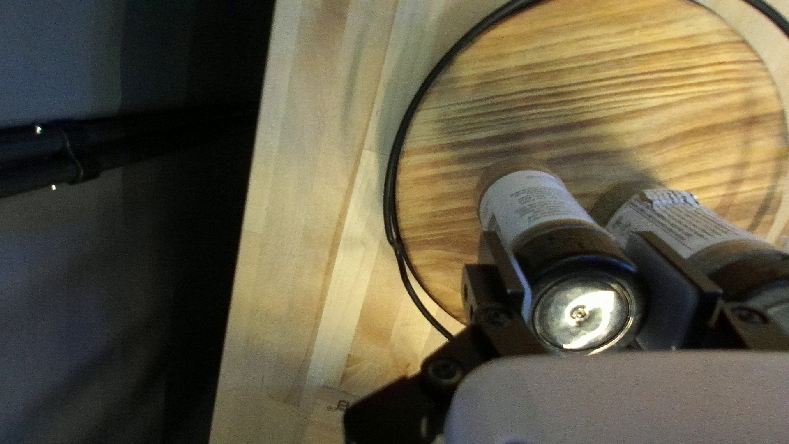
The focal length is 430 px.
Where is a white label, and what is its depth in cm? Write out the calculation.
Location: (527, 199)
Opposite edges: (481, 221), (569, 192)
Apparent span = √((569 − 481)² + (221 − 192)²) = 93 px
True span ≈ 4.1 cm
Distance from the camera = focal length × true span ÷ apparent span = 430 × 4.1 ÷ 93 = 19.0 cm
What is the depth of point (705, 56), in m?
0.230
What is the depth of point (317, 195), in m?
0.304
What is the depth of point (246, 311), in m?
0.344
